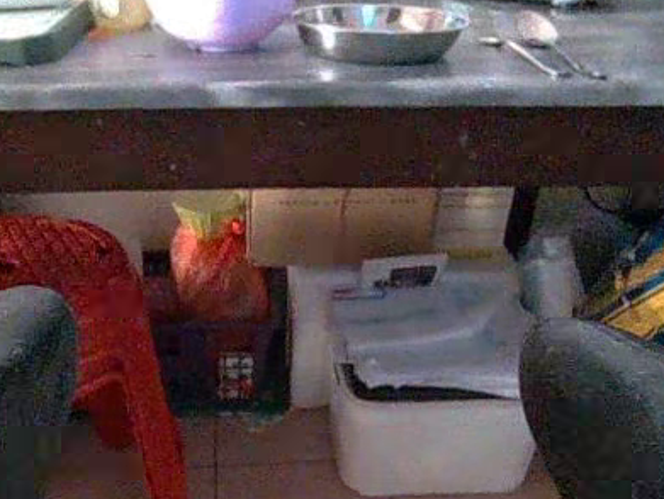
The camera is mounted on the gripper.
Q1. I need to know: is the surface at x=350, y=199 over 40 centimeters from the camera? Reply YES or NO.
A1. YES.

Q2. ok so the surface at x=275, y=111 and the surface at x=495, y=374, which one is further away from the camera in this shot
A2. The surface at x=495, y=374.

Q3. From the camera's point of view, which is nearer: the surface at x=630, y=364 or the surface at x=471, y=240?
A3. The surface at x=630, y=364.

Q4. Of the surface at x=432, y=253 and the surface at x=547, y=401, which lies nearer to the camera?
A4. The surface at x=547, y=401.

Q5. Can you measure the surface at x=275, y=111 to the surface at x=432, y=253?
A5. ~58.1 centimeters.

